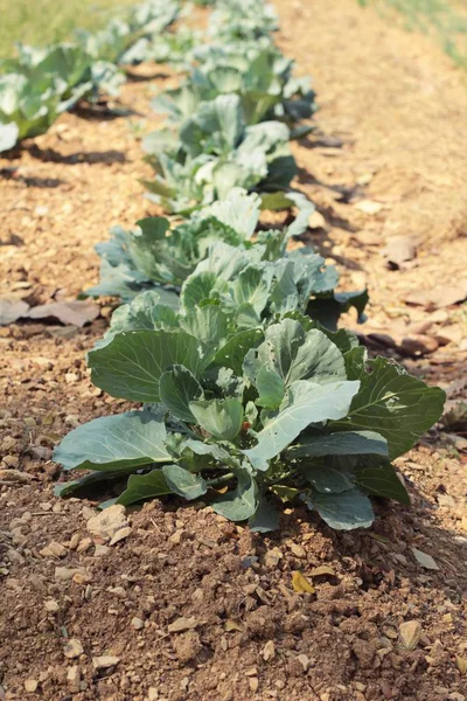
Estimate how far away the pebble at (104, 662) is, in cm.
207.4
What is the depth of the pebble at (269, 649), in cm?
213.7
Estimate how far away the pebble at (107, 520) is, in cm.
246.7
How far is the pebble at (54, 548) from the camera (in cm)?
235.7
